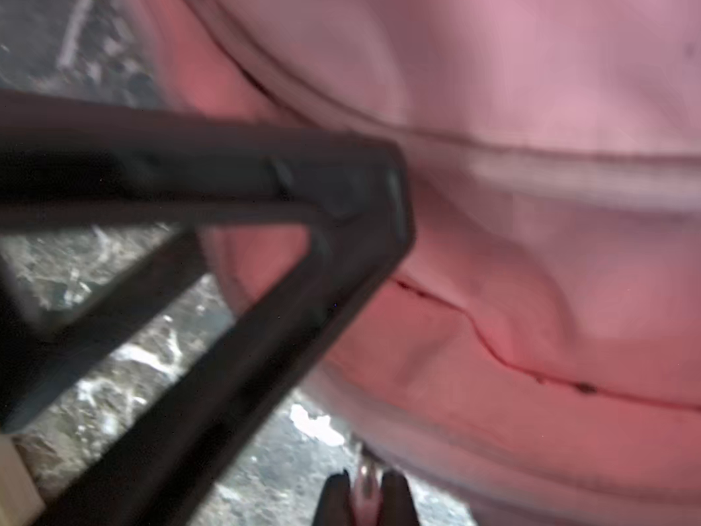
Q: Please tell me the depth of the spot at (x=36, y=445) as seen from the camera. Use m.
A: The spot at (x=36, y=445) sits about 0.189 metres away.
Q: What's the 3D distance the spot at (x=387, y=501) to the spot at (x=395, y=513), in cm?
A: 0.3 centimetres
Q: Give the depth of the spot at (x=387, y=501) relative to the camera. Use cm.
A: Estimated at 7.8 centimetres.
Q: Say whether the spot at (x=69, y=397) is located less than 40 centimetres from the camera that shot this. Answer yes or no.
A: yes
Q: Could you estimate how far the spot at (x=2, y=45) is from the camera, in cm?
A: The depth is 16.1 centimetres.
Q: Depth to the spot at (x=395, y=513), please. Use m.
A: It's 0.076 metres away.
